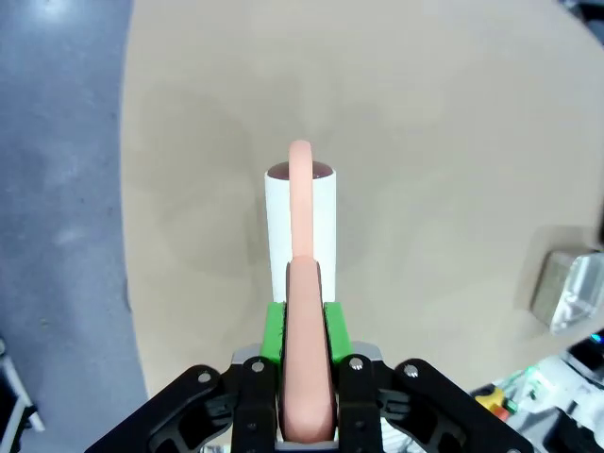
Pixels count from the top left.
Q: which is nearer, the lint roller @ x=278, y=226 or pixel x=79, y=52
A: lint roller @ x=278, y=226
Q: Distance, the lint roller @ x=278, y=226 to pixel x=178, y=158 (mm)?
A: 104
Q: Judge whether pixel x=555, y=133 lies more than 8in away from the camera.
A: Yes.
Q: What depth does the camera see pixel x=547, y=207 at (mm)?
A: 384
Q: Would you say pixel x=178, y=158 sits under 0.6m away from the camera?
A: Yes.
